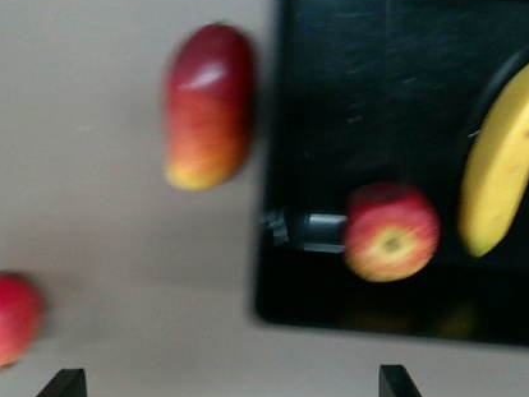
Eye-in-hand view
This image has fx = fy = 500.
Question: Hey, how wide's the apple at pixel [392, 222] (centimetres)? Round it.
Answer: approximately 7 cm

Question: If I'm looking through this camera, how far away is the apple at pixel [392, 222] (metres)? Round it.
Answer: approximately 0.35 m

